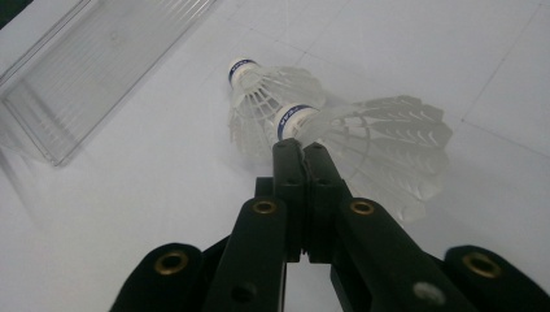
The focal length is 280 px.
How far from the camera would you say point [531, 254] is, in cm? 13.8cm
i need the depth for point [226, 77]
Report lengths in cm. 23.4cm
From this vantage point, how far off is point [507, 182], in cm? 15.2cm
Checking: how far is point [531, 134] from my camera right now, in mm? 158mm
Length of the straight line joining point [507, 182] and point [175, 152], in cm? 21.4cm
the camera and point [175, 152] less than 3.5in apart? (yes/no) no
